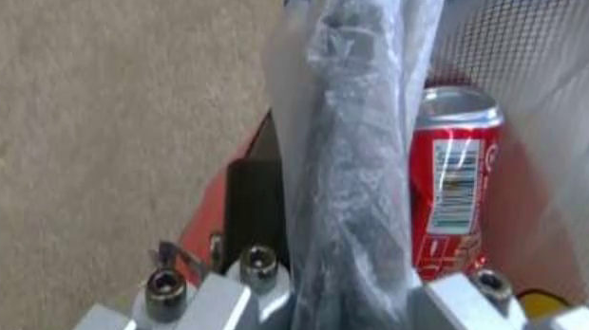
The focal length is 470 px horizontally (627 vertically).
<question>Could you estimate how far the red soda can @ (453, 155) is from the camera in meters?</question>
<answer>0.18 meters</answer>
